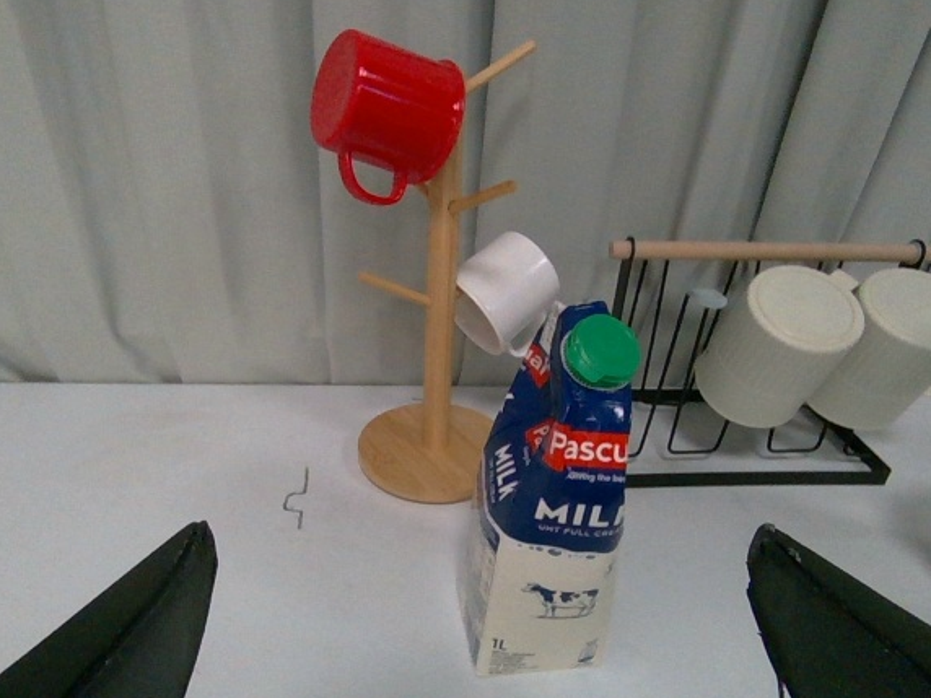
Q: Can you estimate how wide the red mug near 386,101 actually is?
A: approximately 8.8 centimetres
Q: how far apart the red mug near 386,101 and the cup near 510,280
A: approximately 16.0 centimetres
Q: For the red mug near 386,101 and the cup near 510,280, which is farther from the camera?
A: the cup
